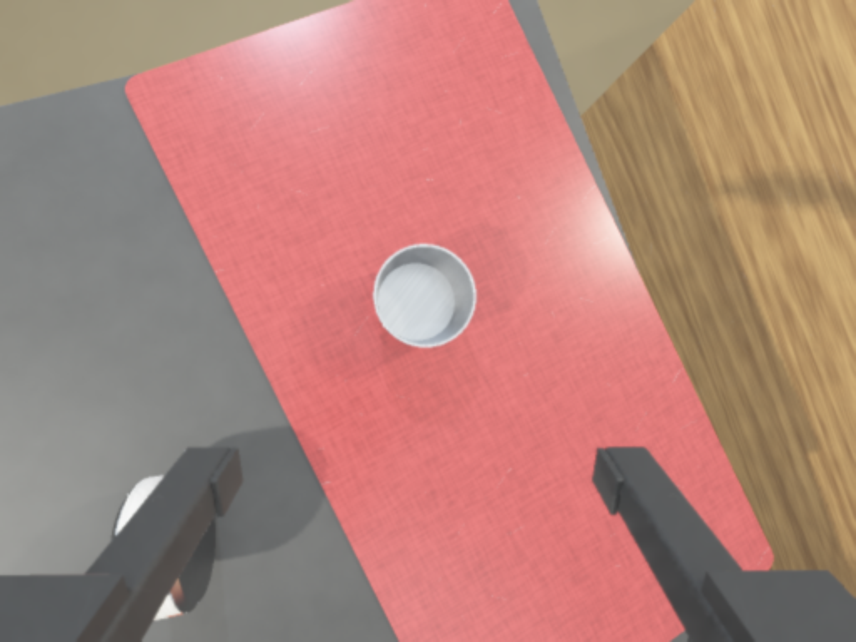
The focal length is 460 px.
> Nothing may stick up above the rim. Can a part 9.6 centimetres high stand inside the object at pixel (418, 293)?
no
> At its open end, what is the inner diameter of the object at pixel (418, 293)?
7.1 centimetres
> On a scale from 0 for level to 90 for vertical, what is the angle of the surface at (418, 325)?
0 deg
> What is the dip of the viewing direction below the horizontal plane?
80 deg
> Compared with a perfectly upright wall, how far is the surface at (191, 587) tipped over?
0 deg
